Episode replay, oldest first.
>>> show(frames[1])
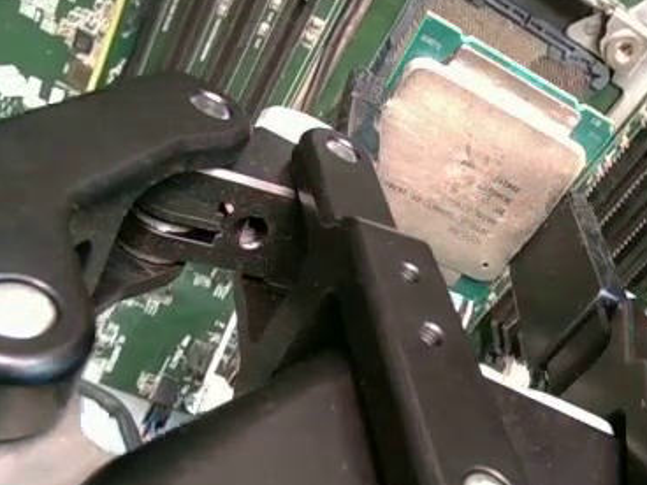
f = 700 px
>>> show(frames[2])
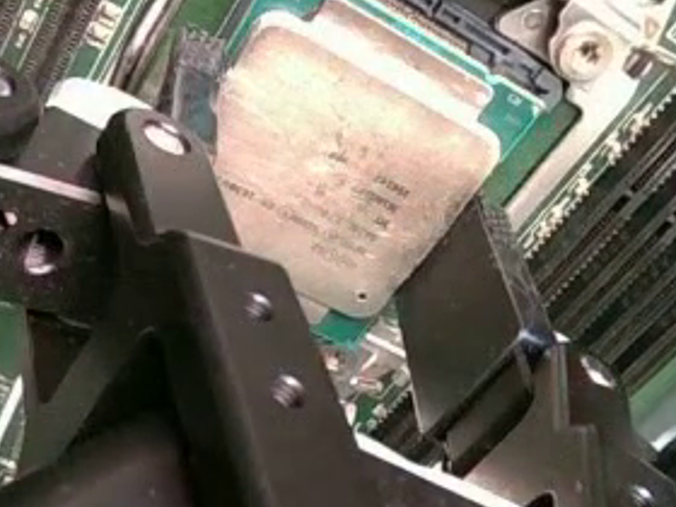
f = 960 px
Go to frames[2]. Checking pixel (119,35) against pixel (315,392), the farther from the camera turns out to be pixel (119,35).
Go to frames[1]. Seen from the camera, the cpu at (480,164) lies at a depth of 0.146 m.
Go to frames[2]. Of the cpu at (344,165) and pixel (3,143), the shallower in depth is pixel (3,143).
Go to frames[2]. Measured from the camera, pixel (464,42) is 0.154 m away.
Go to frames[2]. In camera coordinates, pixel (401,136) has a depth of 0.150 m.
